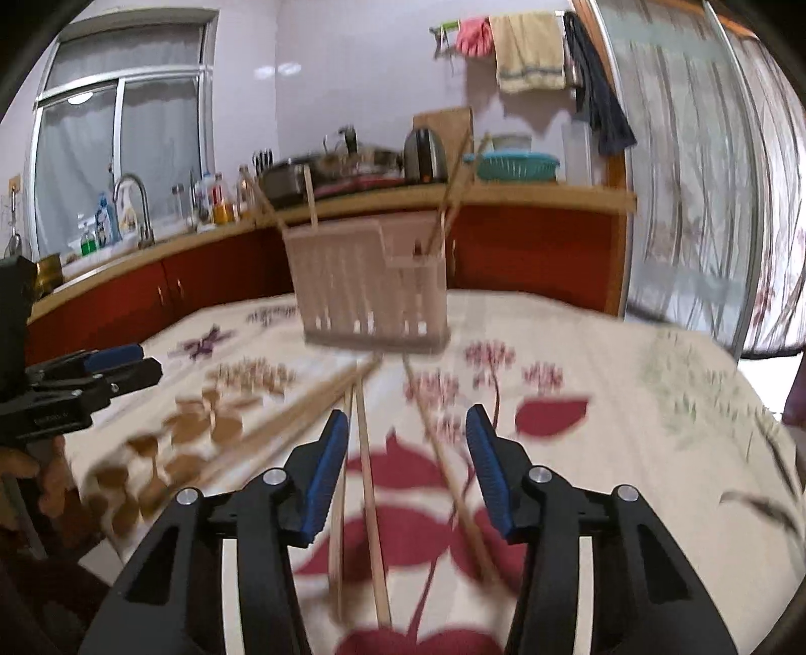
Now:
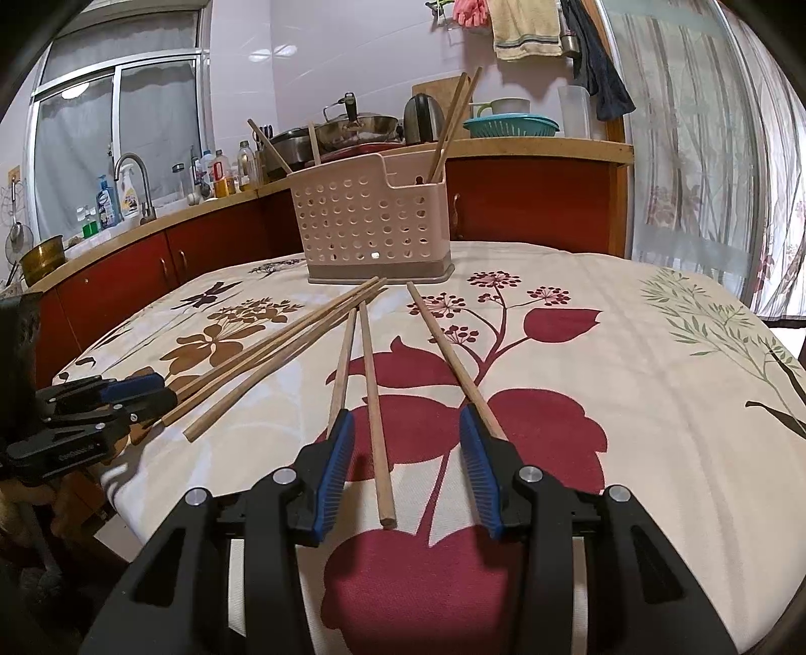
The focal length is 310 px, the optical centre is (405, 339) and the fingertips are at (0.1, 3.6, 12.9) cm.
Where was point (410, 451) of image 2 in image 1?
[403, 555]
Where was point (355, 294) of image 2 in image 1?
[351, 374]
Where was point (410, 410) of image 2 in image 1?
[403, 517]
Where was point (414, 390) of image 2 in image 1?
[407, 494]
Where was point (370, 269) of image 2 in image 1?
[366, 341]
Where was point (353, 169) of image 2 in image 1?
[350, 238]
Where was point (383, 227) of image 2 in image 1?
[380, 300]
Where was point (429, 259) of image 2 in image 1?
[426, 336]
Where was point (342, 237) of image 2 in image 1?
[338, 306]
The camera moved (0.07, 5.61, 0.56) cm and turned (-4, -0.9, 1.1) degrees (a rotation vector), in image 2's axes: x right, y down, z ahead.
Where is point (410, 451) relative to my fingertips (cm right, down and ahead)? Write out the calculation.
Same point in image 1: (403, 555)
Lens distortion: too large to triangulate
Depth by eye ≈ 13.7 cm
Right of the camera ≈ 0.2 cm
Down from the camera ≈ 5.2 cm
Offset = (right, down, depth) - fingertips = (0.2, 5.2, 13.7) - (0.1, 3.6, 12.9) = (0.1, 1.6, 0.8) cm
If I closed now, would that point be between the fingertips? maybe
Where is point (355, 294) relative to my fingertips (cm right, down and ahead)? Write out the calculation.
Same point in image 1: (351, 374)
Lens distortion: small
Corrected for the turn = (351, 374) rotated by (4, 0.9, -1.1) degrees = (357, 353)
Parallax in y = 353 - 294 = 59 px
Pixels from centre = 353 - 339 = 14 px
Depth = (focal length · move down - pixels from centre · move ahead) / parallax = (310 · 5.61 - 14 · 0.56) / 59 = (1739.1 - 7.84) / 59 = 1731.26 / 59 = 29.3 cm
Right of the camera ≈ -4.9 cm
Down from the camera ≈ -4.3 cm
Offset = (right, down, depth) - fingertips = (-4.9, -4.3, 29.3) - (0.1, 3.6, 12.9) = (-5.0, -7.9, 16.4) cm
If I closed now, would that point be between the fingertips? no
